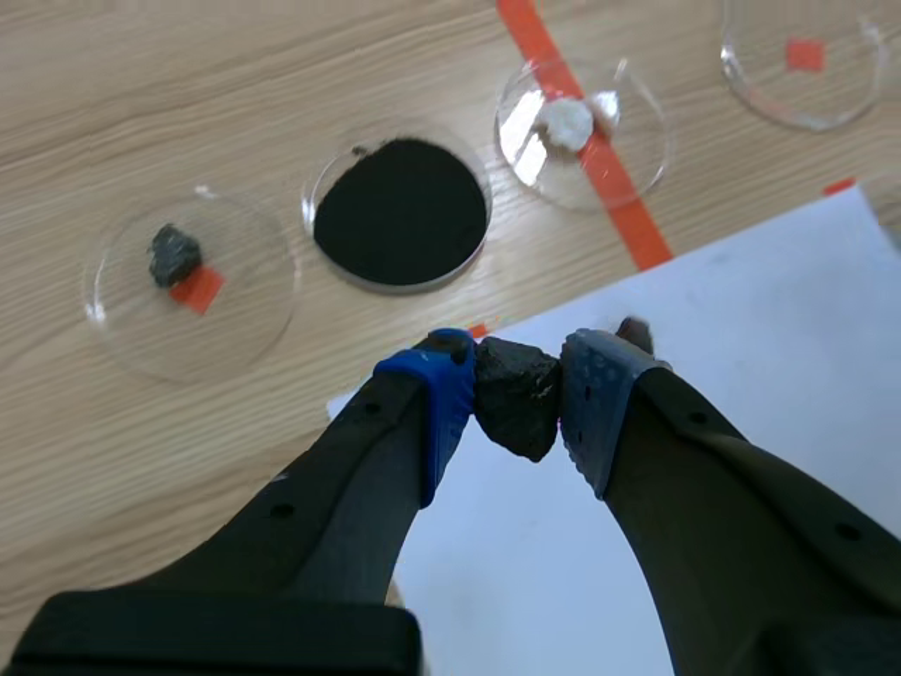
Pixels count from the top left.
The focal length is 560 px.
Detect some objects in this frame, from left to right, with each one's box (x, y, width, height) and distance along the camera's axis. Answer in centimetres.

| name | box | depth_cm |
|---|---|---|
| clear petri dish | [84, 187, 216, 195] | 24.7 |
| clear petri dish | [300, 118, 193, 176] | 25.9 |
| black powder | [314, 138, 173, 148] | 26.8 |
| white paper sheet | [396, 189, 505, 487] | 27.2 |
| clear petri dish | [496, 59, 176, 152] | 29.2 |
| white rock | [536, 97, 58, 55] | 27.7 |
| clear petri dish | [721, 0, 167, 131] | 31.3 |

